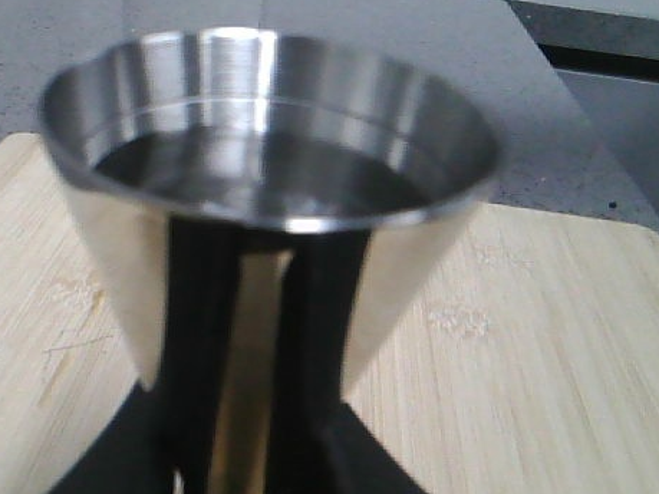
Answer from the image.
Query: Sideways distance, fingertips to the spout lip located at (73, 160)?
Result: 1.4 cm left
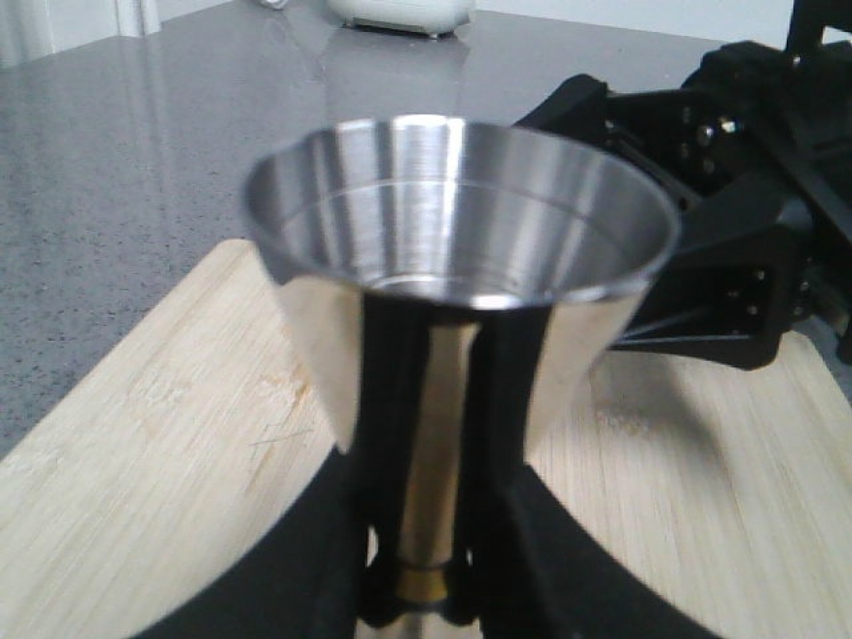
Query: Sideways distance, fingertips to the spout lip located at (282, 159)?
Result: 1.7 cm left
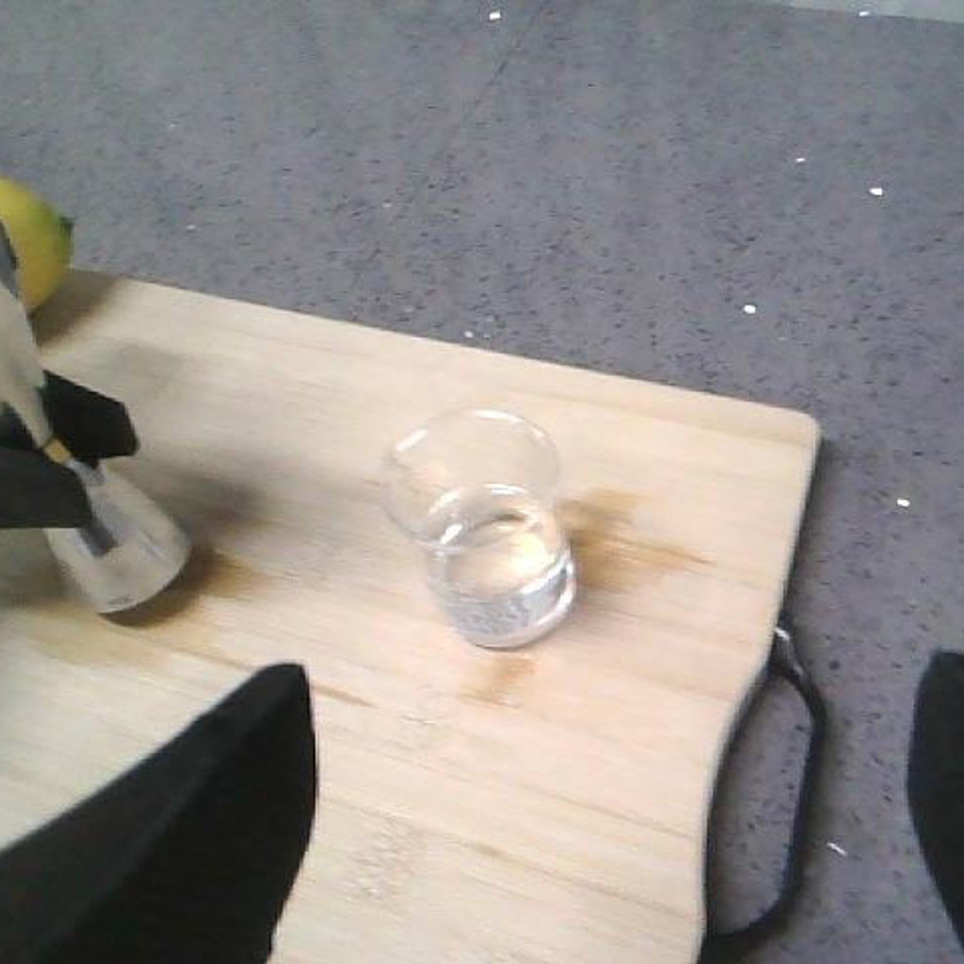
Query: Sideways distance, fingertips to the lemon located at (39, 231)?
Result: 22.4 cm left
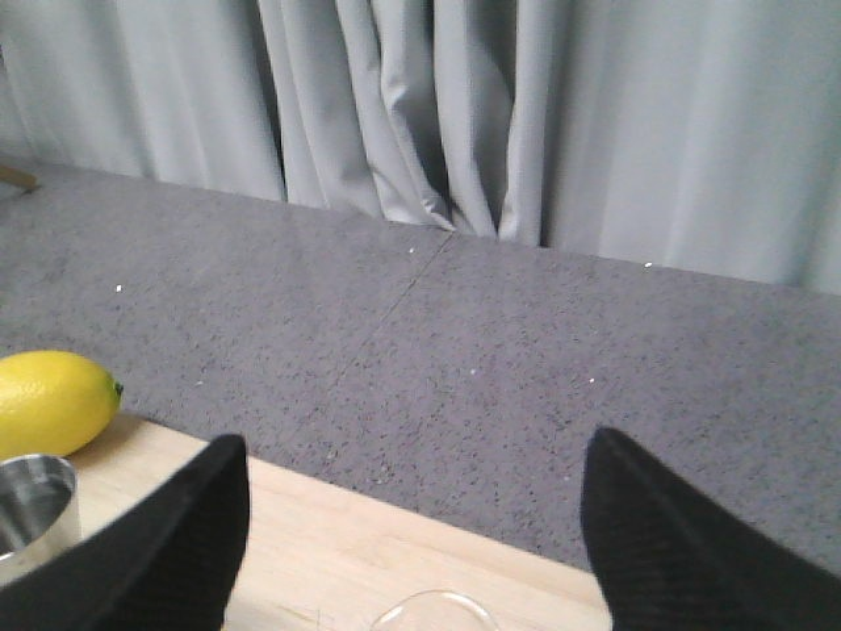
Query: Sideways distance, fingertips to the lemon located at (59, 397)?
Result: 20.2 cm left
